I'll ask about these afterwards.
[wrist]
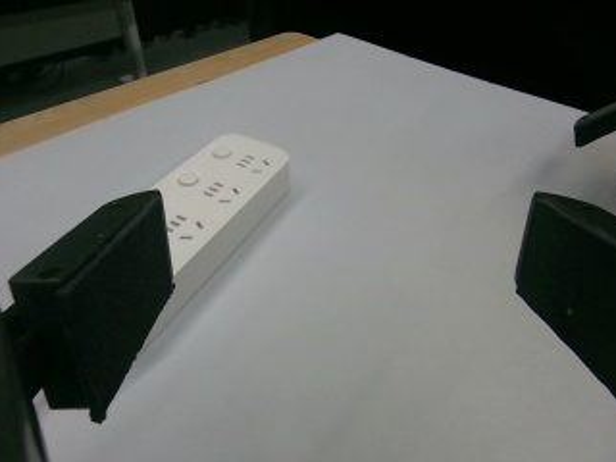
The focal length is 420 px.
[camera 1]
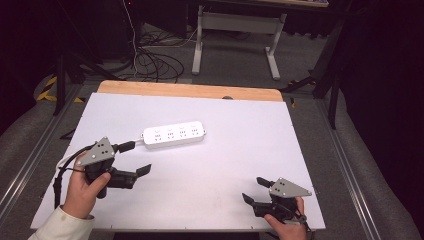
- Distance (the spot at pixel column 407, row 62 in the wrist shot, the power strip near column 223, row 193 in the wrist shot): 16 in
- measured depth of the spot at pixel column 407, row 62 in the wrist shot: 23 in
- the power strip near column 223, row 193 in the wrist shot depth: 12 in
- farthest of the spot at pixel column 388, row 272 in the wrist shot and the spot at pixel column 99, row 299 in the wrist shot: the spot at pixel column 388, row 272 in the wrist shot
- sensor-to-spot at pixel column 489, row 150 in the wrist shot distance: 17 in
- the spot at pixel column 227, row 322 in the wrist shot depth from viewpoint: 10 in
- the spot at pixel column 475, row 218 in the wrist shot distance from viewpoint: 14 in
